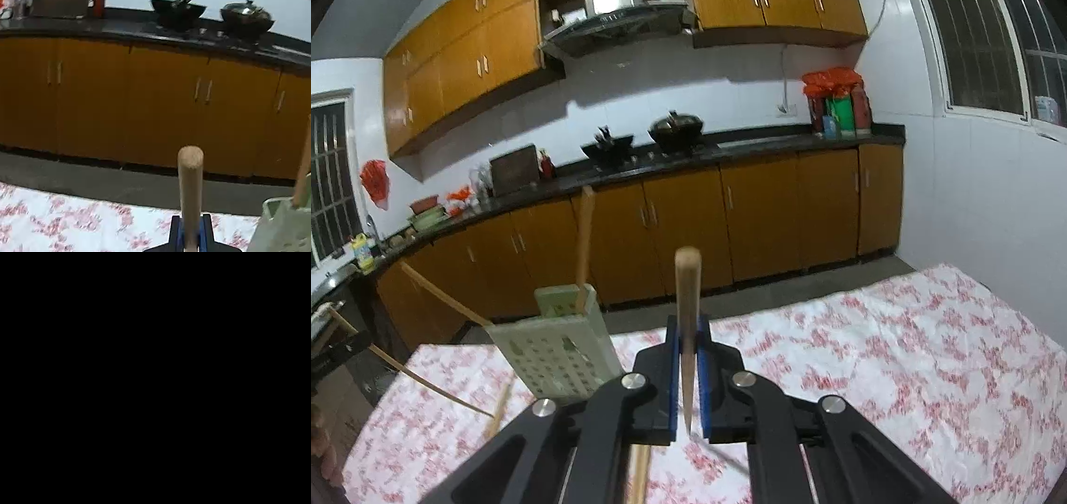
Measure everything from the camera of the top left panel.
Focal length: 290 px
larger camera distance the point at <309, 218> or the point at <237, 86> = point at <237, 86>
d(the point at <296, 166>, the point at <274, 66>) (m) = 0.6
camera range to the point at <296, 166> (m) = 1.5
